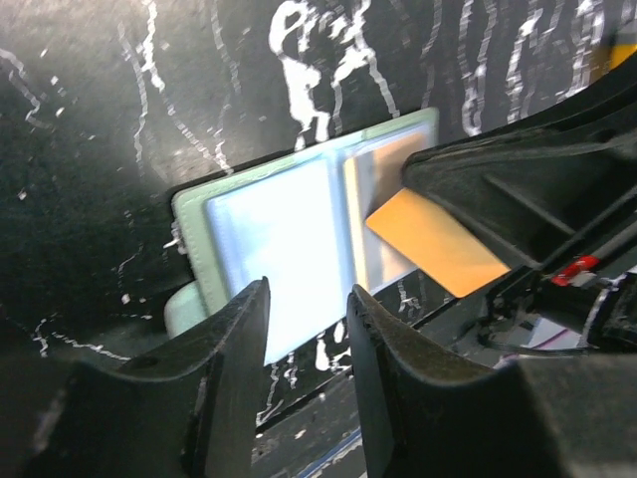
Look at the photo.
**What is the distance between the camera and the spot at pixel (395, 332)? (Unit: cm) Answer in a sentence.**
The distance between the camera and the spot at pixel (395, 332) comes out to 9.5 cm.

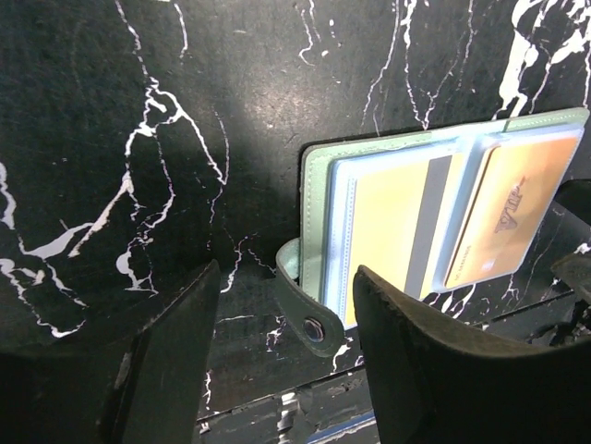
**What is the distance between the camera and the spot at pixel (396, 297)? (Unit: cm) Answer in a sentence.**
The distance between the camera and the spot at pixel (396, 297) comes out to 10.4 cm.

